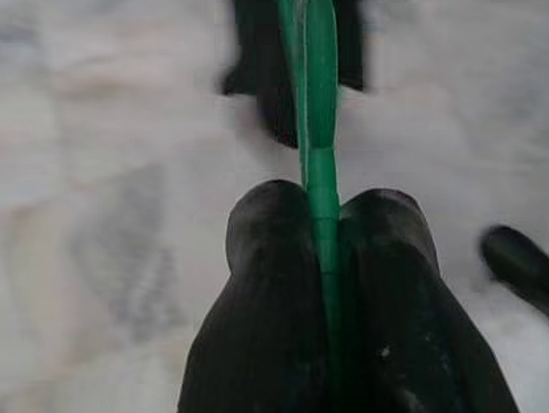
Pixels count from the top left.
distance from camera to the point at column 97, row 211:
810 millimeters
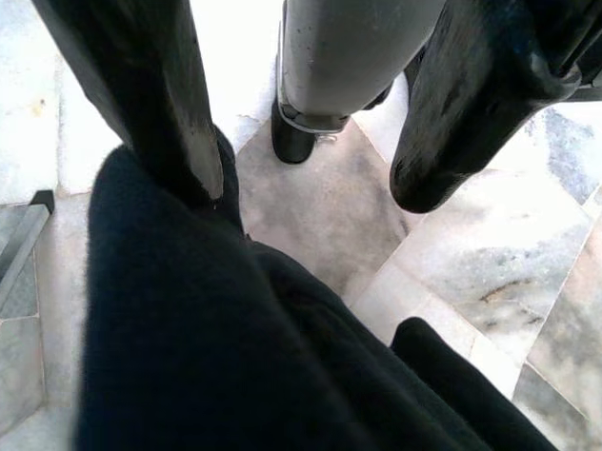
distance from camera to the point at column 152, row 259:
63 millimeters
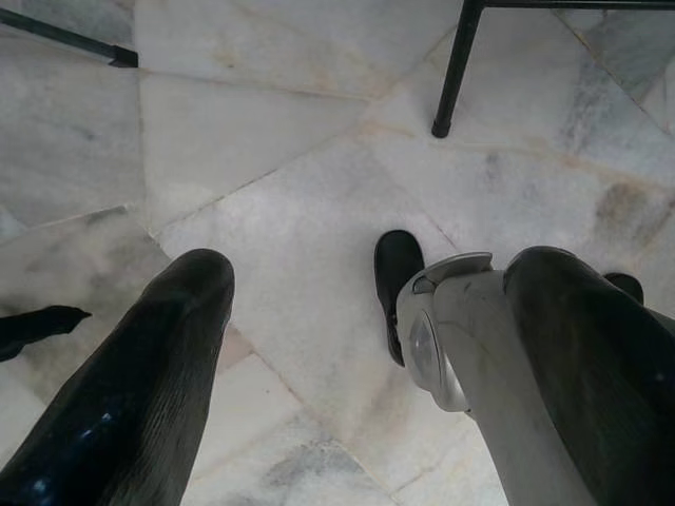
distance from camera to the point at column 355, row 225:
604 millimeters
